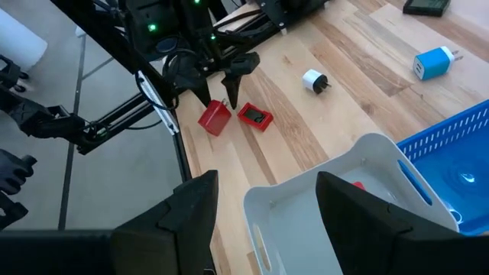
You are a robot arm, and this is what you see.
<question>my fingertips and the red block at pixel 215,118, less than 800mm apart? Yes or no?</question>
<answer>yes</answer>
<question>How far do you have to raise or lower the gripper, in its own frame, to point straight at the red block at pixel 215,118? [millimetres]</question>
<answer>75 down</answer>
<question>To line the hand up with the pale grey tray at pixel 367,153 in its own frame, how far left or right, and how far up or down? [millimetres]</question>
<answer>155 right, 80 down</answer>
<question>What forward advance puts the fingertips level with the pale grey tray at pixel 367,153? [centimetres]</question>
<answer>21.2</answer>
